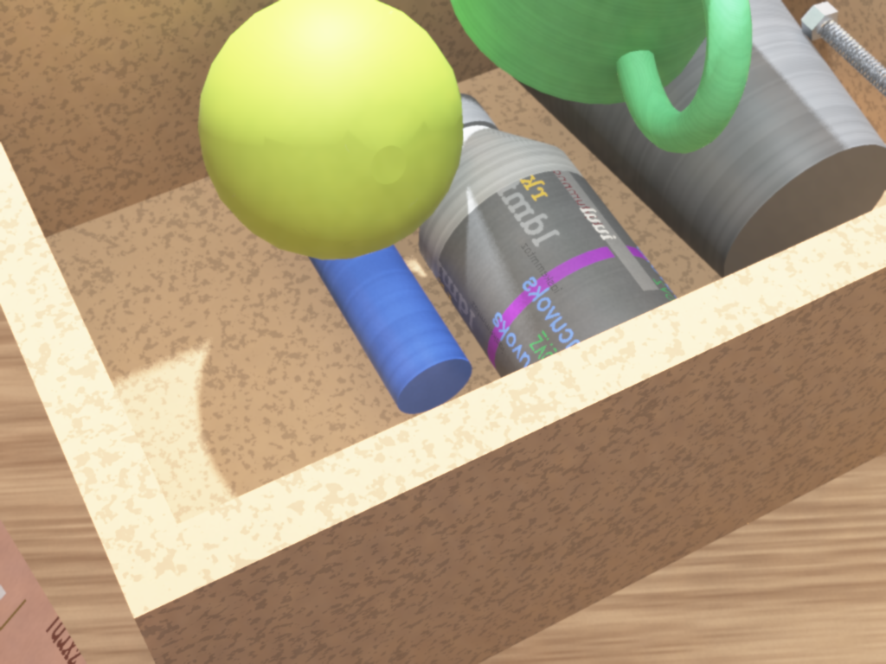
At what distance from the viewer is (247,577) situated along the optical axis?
0.23 metres

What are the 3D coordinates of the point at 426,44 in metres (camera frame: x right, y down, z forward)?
(-0.004, -0.076, 0.344)

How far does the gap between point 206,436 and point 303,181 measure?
9.0 centimetres

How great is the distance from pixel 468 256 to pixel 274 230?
55 millimetres

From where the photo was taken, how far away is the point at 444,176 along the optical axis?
351mm

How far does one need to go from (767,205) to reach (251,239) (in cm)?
16.3

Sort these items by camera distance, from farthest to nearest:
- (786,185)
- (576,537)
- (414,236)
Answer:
1. (414,236)
2. (786,185)
3. (576,537)

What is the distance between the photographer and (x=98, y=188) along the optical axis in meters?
0.41

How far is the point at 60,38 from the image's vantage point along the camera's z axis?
36.0 cm

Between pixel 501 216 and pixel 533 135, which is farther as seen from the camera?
pixel 533 135

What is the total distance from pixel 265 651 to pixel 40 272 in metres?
0.09

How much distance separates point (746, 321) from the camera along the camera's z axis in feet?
0.86

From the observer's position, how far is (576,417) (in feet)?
0.82

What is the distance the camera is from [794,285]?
0.27 m

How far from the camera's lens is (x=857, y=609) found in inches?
13.98

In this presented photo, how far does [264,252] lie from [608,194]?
11.5 centimetres

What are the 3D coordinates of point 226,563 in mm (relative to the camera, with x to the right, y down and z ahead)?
(-38, 41, 230)

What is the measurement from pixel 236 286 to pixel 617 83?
5.47 inches

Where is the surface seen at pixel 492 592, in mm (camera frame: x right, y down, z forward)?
(12, 61, 306)

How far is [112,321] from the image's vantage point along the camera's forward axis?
399 millimetres

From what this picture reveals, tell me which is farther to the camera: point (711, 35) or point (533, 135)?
point (533, 135)

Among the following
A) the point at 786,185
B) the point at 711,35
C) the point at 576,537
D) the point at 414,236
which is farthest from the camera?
the point at 414,236

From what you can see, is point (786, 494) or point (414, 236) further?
point (414, 236)
